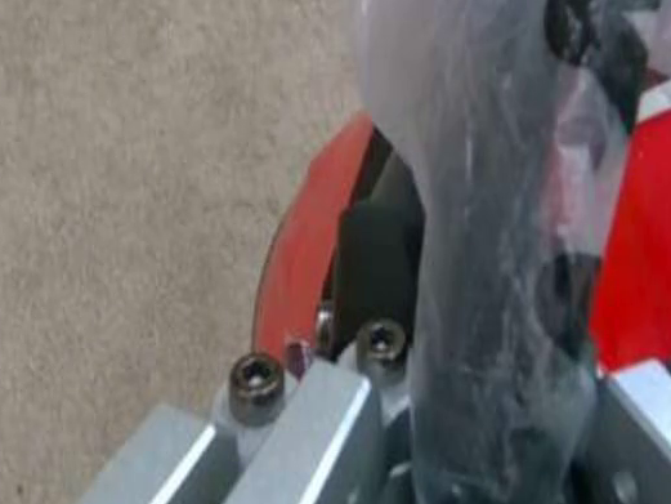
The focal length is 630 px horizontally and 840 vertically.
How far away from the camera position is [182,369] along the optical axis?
432 mm

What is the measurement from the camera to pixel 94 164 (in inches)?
17.03

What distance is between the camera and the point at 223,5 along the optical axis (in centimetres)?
47.3

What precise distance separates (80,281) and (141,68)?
0.389 feet

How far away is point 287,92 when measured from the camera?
1.566 feet

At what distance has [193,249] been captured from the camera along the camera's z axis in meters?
0.443

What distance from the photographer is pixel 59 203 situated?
42.4 centimetres

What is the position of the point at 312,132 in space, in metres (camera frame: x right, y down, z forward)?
(-0.017, -0.069, 0.478)

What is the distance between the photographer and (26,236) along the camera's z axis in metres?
0.416

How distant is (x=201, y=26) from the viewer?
0.466 metres

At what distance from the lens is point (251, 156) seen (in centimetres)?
46.3

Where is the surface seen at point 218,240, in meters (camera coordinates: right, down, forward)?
(-0.082, -0.007, 0.449)

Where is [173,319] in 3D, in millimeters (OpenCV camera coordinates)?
(-109, 33, 434)
